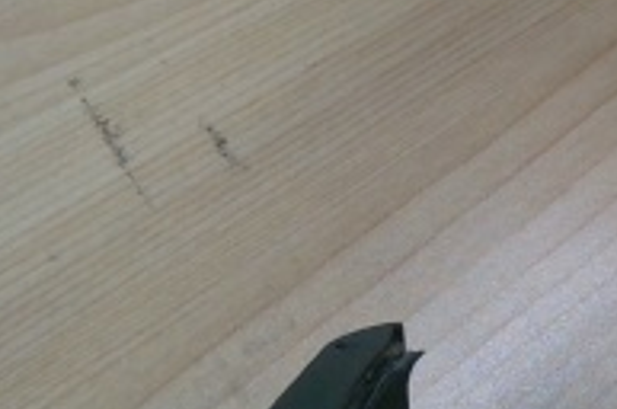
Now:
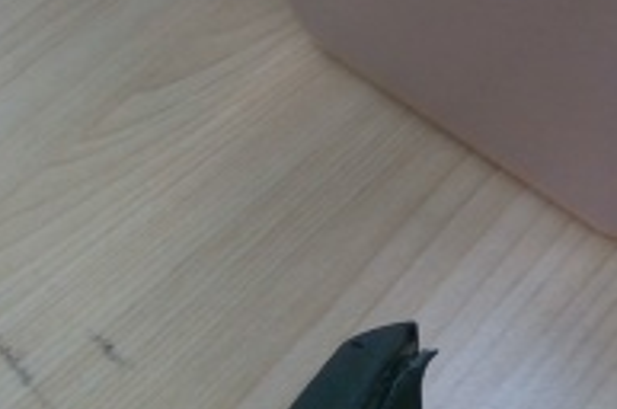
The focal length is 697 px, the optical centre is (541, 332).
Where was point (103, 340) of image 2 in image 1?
[216, 132]
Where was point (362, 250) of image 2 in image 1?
[534, 87]
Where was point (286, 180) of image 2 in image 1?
out of view
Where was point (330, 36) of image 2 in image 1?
out of view
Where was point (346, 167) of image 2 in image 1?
out of view
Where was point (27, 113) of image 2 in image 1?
out of view
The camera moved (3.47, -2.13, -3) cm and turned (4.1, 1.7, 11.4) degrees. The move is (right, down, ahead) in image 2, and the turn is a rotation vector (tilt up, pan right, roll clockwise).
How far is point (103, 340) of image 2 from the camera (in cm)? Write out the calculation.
In image 1: (216, 132)
Lens distortion: small
Corrected for the turn = (216, 132) rotated by (-4.1, -1.7, -11.4) degrees = (167, 252)
Disparity in y = 252 − 340 = -88 px
Pixels from centre = 252 − 332 = -80 px
Depth = (focal length × move down − pixels from centre × move ahead) ÷ disparity = (697 × (-2.13) − (-80) × (-3)) ÷ (-88) = (-1484.61 − 240) ÷ (-88) = -1724.61 ÷ (-88) = 19.6 cm
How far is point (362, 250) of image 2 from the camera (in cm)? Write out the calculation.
In image 1: (534, 87)
Lens distortion: small
Corrected for the turn = (534, 87) rotated by (-4.1, -1.7, -11.4) degrees = (471, 149)
Disparity in x = 471 − 362 = 109 px
Pixels from centre = 471 − 541 = -70 px
Depth = (focal length × move right − pixels from centre × move ahead) ÷ disparity = (697 × 3.47 − (-70) × (-3)) ÷ 109 = (2418.59 − 210) ÷ 109 = 2208.59 ÷ 109 = 20.3 cm
